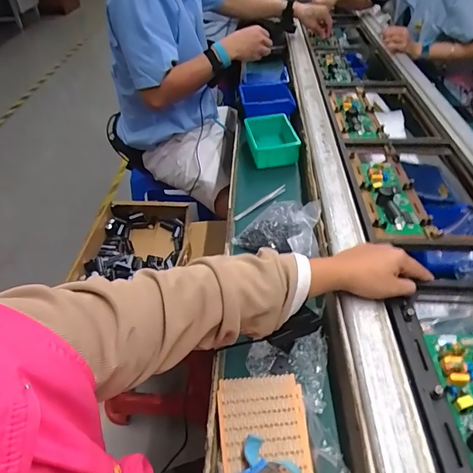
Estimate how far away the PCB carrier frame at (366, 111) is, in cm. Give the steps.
Edge pixels: (340, 136), (448, 142)
Actual size ≈ 23.8 cm
Size in the image = √((448 − 340)² + (142 − 136)²) = 108 px
Focal length ≈ 390 px
Distance = focal length × actual size / size in the image = 390 × 23.8 / 108 = 85.9 cm
